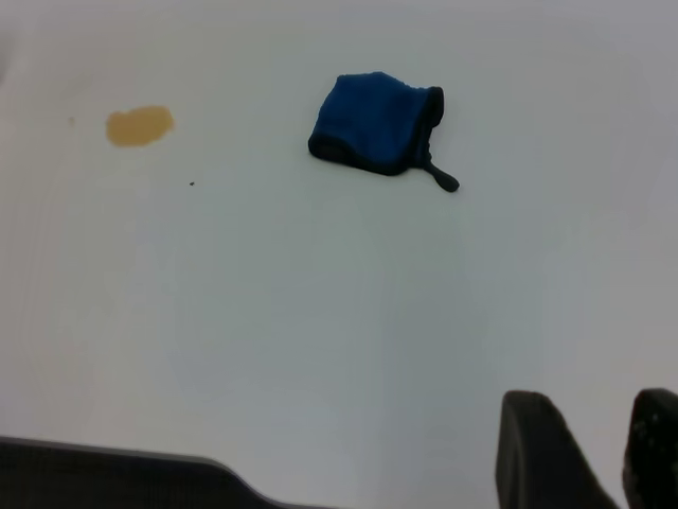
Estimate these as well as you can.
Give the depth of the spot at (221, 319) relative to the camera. About 0.521 m.
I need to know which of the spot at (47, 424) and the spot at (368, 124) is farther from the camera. The spot at (368, 124), by depth.
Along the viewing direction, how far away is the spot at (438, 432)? Looks like 0.470 m.
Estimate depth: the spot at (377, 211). The spot at (377, 211) sits about 0.580 m away.
